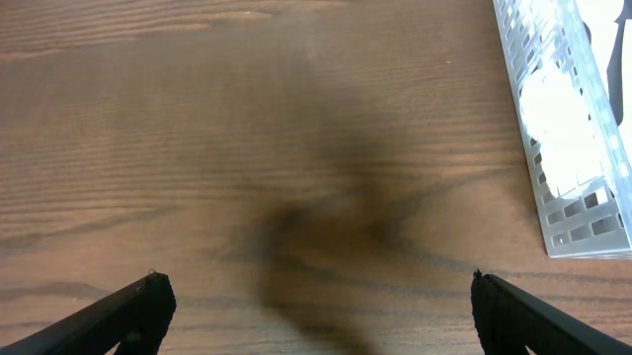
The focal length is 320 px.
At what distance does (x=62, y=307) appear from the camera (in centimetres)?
23.2

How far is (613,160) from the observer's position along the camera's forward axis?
14.7cm

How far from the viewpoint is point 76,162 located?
0.274 metres

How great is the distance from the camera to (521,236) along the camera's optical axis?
21.2 centimetres

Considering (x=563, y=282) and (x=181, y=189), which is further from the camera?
(x=181, y=189)

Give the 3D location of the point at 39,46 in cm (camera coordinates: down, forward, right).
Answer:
(-13.6, 33.1, -29.2)

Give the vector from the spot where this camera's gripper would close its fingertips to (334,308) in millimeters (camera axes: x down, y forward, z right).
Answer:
(52, 115, 11)

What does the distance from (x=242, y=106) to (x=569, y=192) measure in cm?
23.8

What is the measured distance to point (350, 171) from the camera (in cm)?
24.2

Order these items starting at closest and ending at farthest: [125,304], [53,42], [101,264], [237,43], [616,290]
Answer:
[125,304] → [616,290] → [101,264] → [237,43] → [53,42]

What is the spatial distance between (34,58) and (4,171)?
12.5 cm

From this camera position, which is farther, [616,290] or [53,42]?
[53,42]

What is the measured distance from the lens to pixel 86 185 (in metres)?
0.265

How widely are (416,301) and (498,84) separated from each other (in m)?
0.179

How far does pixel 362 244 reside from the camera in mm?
222

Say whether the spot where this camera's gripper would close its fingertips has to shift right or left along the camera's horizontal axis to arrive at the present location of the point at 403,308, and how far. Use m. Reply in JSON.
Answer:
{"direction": "right", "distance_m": 0.055}

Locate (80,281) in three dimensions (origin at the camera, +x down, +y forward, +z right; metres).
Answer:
(0.078, 0.237, -0.178)

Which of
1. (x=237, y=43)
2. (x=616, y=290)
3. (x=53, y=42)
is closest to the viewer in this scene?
(x=616, y=290)

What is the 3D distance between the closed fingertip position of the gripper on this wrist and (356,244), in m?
0.131

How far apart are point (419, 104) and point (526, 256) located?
13.2 cm

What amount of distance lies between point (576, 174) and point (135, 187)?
0.301 metres

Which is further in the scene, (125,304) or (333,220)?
(333,220)

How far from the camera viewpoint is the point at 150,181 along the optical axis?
259 mm

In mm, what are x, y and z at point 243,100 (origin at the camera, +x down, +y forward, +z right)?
(-67, 276, -65)

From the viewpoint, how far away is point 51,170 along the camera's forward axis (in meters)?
0.274

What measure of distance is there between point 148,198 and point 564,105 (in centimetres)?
29.1

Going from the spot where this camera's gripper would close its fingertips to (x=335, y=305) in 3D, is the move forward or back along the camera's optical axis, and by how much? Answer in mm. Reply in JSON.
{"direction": "forward", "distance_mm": 116}
